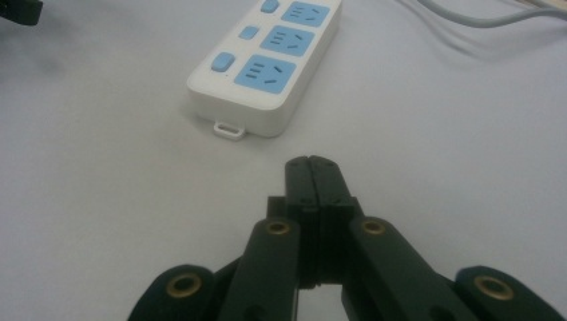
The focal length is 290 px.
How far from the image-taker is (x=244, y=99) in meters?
0.18

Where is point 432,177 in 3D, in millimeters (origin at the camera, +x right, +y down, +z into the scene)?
(98, 11, 189)

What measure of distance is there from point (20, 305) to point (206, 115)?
143mm

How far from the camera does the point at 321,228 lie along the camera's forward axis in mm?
79

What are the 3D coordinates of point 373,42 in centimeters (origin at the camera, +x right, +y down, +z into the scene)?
(8.5, -11.1, 27.3)

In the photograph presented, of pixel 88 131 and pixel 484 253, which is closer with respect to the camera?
pixel 484 253

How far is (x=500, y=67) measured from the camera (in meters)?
0.25

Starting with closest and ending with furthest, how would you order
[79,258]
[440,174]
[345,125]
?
1. [79,258]
2. [440,174]
3. [345,125]

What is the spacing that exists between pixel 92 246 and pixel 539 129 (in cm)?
30.8

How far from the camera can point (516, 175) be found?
19.0 cm

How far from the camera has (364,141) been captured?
0.20 metres

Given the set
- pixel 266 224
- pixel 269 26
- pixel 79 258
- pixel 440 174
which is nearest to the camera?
pixel 266 224

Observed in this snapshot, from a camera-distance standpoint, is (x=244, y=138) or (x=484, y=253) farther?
(x=244, y=138)

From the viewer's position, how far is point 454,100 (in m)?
0.23

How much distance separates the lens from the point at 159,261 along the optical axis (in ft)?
0.51

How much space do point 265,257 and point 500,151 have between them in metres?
0.21

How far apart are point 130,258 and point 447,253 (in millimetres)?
174

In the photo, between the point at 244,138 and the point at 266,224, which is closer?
the point at 266,224

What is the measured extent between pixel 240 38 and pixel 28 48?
201 millimetres

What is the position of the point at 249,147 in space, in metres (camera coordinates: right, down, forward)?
(-0.023, -0.009, 0.201)

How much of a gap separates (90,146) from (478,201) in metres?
0.26

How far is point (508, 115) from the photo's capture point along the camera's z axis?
0.22 meters

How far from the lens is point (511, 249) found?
0.16 m
